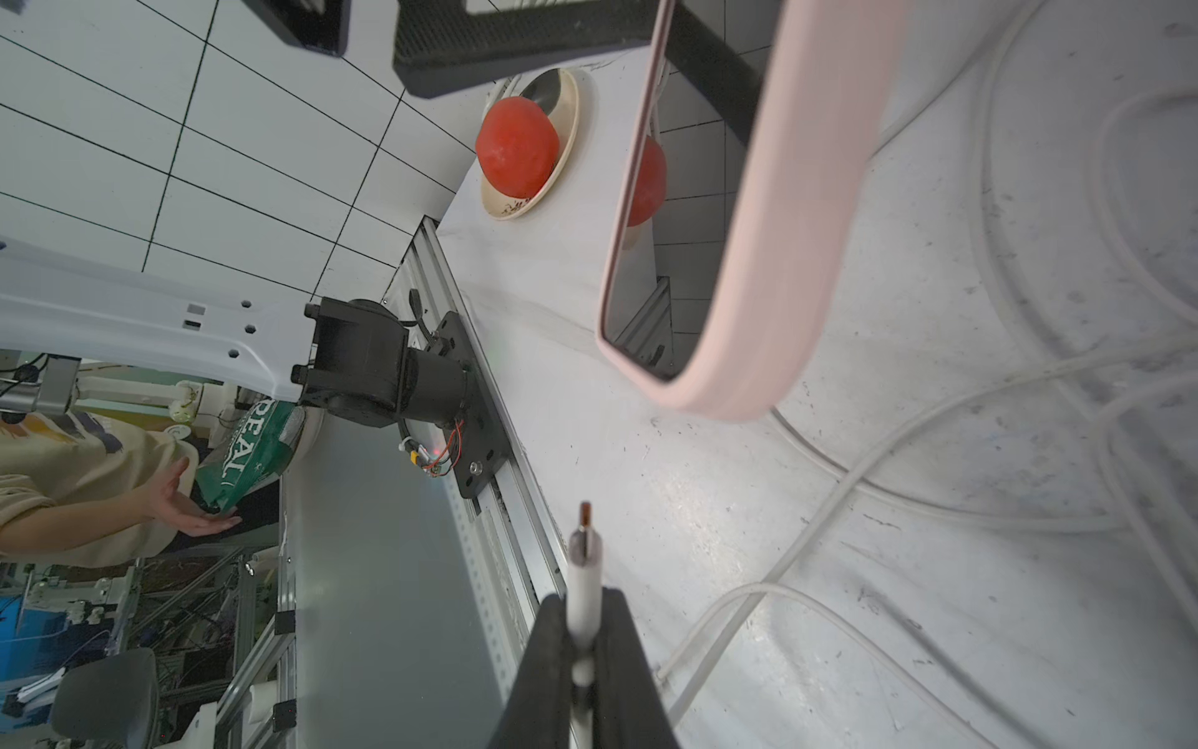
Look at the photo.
range to the red ball near 518,136:
38.2 cm
gripper opening for the red ball near 518,136:
7.4 cm
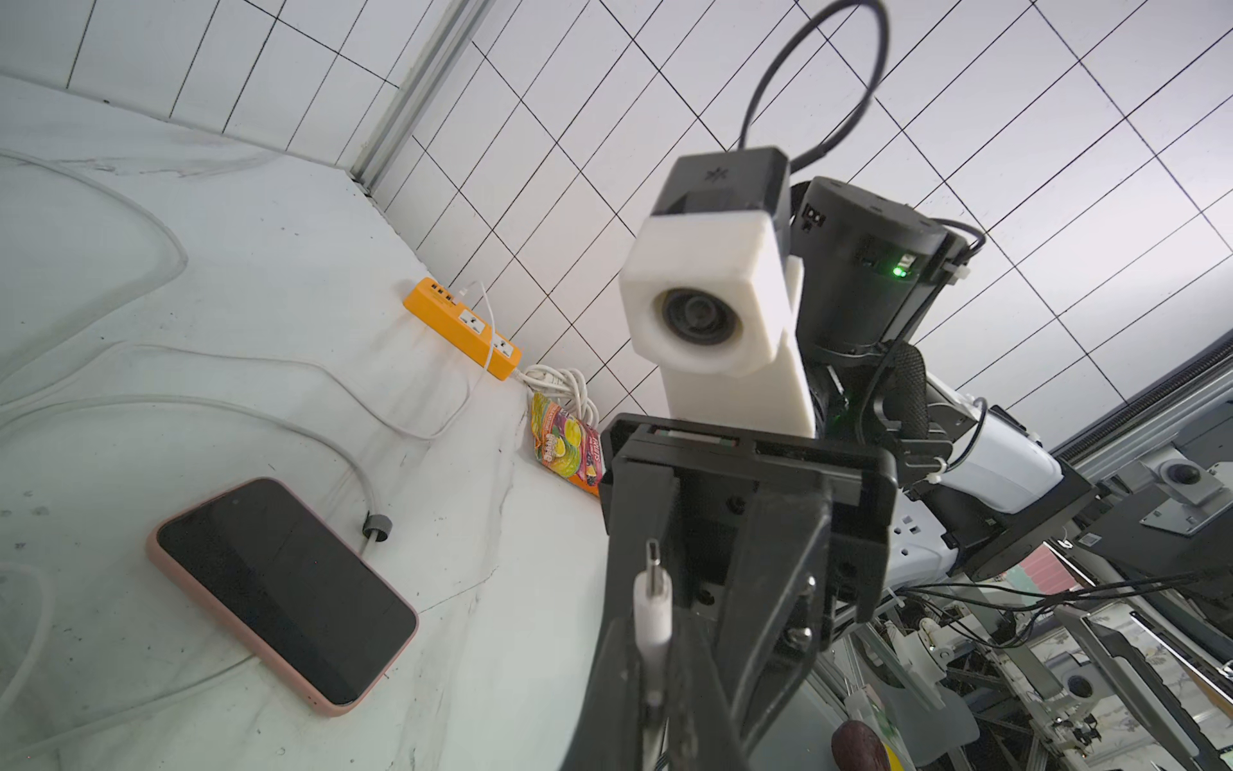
range to the phone:
27.0 cm
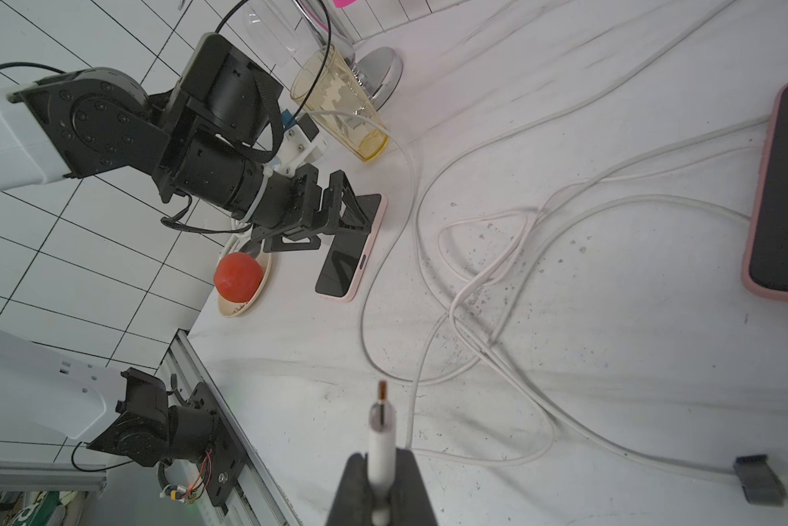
range to the red ball:
55.6 cm
